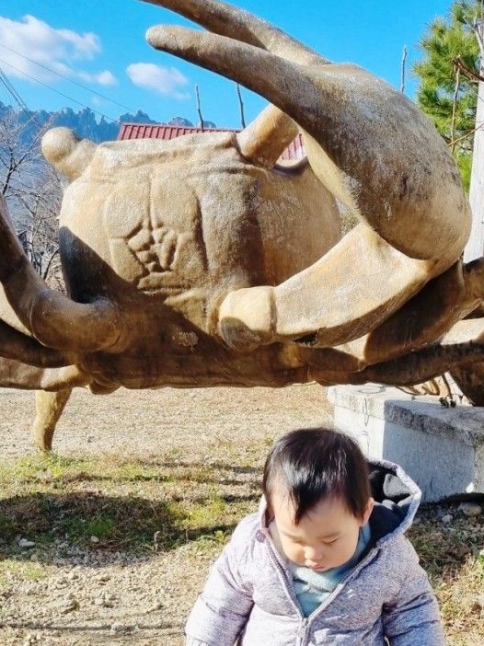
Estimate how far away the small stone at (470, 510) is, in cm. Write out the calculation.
Edge pixels: (457, 508), (482, 510)
Real size: about 11.3 cm
Size in the image = sqrt((482 - 457)^2 + (510 - 508)^2) = 25 px
Focal length: about 690 px
Distance = focal length * real size / size in the image = 690 * 11.3 / 25 = 311.9 cm
